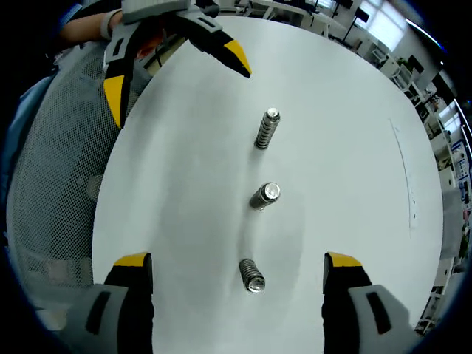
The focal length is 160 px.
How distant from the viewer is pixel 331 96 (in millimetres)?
233

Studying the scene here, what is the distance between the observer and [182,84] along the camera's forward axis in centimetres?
21.9

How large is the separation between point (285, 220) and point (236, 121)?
139mm

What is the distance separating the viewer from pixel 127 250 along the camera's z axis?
0.139 meters

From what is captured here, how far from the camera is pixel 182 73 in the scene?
230mm

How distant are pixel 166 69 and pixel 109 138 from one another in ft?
0.559

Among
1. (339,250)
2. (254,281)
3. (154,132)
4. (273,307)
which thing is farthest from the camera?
(154,132)

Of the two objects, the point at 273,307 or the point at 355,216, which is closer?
the point at 273,307

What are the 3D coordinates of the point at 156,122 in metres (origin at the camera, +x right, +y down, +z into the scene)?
(-0.114, -0.078, 0.193)

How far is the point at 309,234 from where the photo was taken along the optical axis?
0.515ft

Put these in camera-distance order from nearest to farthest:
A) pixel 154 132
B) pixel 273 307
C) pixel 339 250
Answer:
pixel 273 307 → pixel 339 250 → pixel 154 132

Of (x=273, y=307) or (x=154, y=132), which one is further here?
(x=154, y=132)

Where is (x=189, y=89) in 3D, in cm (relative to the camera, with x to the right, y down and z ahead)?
(-7.4, -14.0, 21.4)

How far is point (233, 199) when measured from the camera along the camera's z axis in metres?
0.166

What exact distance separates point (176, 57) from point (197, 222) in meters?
0.338

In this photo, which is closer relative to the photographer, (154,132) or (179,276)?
(179,276)

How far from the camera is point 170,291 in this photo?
12.9cm

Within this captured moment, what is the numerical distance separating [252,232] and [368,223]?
181mm

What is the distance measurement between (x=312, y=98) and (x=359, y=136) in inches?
4.27

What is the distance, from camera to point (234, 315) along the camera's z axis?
0.124 metres

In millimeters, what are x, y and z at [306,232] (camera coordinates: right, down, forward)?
(81, 64, 157)

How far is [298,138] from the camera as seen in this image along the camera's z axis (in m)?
0.195

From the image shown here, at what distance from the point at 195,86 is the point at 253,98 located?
0.096 m
